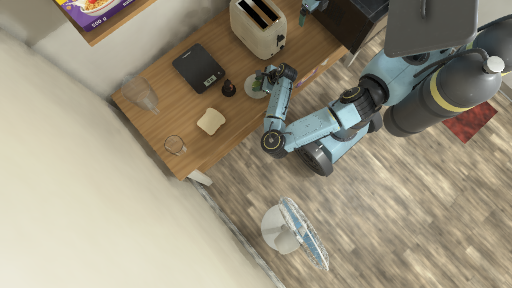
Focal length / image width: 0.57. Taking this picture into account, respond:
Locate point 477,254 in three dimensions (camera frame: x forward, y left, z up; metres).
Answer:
(2.057, -1.544, -0.770)

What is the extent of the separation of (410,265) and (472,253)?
0.449m

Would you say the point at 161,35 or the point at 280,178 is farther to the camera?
the point at 280,178

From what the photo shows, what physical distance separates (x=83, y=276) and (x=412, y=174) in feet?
7.429

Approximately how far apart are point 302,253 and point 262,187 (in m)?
0.533

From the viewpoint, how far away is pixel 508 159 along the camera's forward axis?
2.199 meters

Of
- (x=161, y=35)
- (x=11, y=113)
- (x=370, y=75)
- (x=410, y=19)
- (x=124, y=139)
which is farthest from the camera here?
(x=161, y=35)

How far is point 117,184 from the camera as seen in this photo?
72.2 centimetres

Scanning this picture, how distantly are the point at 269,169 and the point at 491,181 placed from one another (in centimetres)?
162.9

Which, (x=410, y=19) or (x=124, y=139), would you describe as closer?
(x=410, y=19)

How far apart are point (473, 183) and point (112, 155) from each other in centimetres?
240.7

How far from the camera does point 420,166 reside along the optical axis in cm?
218.6

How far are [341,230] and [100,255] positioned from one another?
6.250 feet

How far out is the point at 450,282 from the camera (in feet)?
6.624

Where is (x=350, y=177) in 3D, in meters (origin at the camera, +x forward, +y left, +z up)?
(2.167, -0.694, -0.246)

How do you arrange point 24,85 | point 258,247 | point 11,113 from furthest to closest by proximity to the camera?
point 258,247 → point 24,85 → point 11,113

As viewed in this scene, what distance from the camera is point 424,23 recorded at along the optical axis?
0.763m

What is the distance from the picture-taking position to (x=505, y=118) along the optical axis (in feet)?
7.432

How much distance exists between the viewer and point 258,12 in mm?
1263

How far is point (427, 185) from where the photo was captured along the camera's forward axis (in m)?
2.157

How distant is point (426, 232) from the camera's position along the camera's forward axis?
6.848 feet

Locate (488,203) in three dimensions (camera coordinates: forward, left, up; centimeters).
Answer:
(213.1, -167.8, -43.0)

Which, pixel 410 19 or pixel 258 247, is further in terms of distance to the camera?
pixel 258 247
